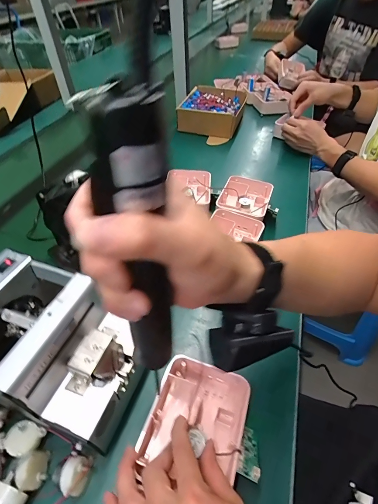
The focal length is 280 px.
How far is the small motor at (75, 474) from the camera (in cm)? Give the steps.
Opposite edges: (79, 454), (63, 496)
Physical size ≈ 4.8 cm
Size in pixels = √((79 − 63)² + (496 − 454)²) = 45 px
Depth = focal length × physical size / size in pixels = 280 × 4.8 / 45 = 29.9 cm
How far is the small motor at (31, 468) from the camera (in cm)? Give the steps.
Opposite edges: (32, 451), (32, 491)
Physical size ≈ 4.2 cm
Size in pixels = 491 − 451 = 40 px
Depth = focal length × physical size / size in pixels = 280 × 4.2 / 40 = 29.4 cm
